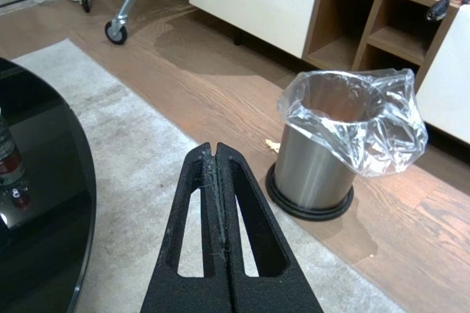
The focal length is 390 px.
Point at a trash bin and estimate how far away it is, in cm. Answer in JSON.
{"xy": [354, 134], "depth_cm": 78.6}
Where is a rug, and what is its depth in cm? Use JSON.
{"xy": [140, 146], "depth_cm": 121.5}
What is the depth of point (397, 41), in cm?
107.2
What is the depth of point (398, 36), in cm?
108.7
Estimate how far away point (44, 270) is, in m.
0.394
